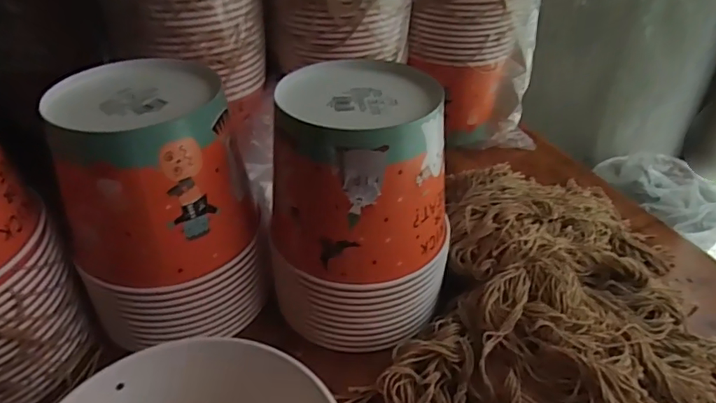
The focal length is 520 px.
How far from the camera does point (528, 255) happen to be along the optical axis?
0.465 meters

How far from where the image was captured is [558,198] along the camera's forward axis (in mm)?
546

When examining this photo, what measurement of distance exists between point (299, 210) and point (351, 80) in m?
0.119

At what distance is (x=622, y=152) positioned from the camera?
1.369 meters

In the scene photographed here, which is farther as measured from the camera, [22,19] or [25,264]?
[22,19]

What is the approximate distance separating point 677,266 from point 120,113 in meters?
0.553

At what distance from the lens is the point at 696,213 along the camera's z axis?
42.91 inches

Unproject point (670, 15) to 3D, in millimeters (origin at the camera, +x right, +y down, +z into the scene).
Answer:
(690, -410, 1136)

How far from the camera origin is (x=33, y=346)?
39.7 cm

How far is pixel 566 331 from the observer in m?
0.413

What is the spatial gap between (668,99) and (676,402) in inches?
45.19

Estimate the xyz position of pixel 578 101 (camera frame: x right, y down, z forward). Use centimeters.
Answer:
(51.8, -23.4, 121.1)

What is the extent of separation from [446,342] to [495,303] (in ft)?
0.172

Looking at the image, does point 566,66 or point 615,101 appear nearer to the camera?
point 566,66

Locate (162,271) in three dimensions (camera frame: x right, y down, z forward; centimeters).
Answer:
(-15.3, 5.4, 40.3)

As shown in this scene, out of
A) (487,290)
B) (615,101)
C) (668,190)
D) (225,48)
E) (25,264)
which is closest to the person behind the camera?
(25,264)

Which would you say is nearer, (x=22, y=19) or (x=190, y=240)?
(x=190, y=240)

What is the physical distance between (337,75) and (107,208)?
0.206 meters

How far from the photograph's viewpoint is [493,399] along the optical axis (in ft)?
1.310

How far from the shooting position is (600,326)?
0.420 meters

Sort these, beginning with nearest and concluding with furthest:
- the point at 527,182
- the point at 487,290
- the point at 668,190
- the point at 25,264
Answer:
1. the point at 25,264
2. the point at 487,290
3. the point at 527,182
4. the point at 668,190

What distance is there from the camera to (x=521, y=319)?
41.7cm

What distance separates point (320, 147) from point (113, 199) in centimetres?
15.0
